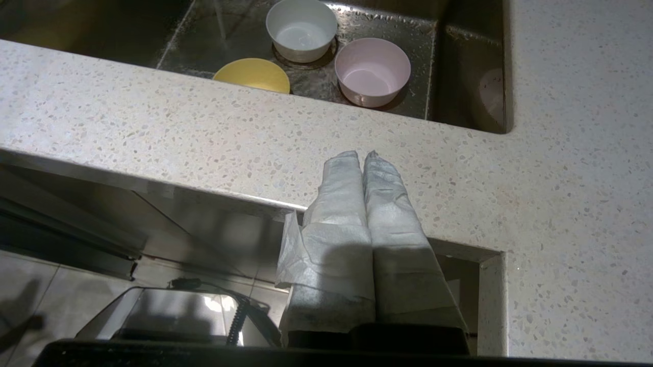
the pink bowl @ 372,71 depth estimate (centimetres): 57
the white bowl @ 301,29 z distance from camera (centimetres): 61
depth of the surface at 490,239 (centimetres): 24
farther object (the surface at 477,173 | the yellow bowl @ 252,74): yellow bowl @ 252,74
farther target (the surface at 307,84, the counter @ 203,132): surface at 307,84
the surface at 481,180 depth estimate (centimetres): 25
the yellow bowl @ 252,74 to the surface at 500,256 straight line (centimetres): 44
